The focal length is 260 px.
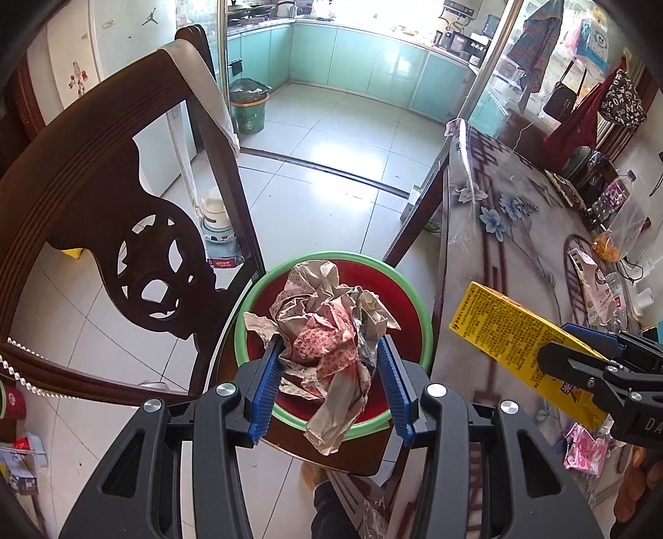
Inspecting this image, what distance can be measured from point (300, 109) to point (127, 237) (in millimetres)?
2064

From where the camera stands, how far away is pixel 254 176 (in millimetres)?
1320

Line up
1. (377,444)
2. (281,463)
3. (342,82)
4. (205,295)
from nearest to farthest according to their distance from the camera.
(205,295)
(377,444)
(281,463)
(342,82)

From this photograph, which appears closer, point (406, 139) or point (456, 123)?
point (456, 123)

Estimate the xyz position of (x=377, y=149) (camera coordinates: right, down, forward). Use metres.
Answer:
(0.315, -0.909, 1.598)

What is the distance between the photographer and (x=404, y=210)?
4.407ft

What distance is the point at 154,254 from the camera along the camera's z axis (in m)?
0.261

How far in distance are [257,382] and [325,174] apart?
1.460m

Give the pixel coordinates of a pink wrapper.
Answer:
[589,448]

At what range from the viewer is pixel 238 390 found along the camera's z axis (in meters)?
0.075

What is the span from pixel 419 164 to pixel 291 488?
77.29 inches

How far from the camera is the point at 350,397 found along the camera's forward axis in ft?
0.345

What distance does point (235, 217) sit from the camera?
42.1cm

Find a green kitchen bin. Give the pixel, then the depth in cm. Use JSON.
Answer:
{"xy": [249, 112], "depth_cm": 136.0}

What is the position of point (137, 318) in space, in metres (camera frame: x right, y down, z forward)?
(-0.243, 0.049, 0.247)

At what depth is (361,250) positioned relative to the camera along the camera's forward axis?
117.6cm

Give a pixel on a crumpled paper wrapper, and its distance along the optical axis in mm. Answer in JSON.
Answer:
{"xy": [327, 328], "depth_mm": 106}

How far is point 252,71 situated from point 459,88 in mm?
1779

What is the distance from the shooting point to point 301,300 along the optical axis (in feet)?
0.403

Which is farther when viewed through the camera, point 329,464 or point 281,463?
point 281,463
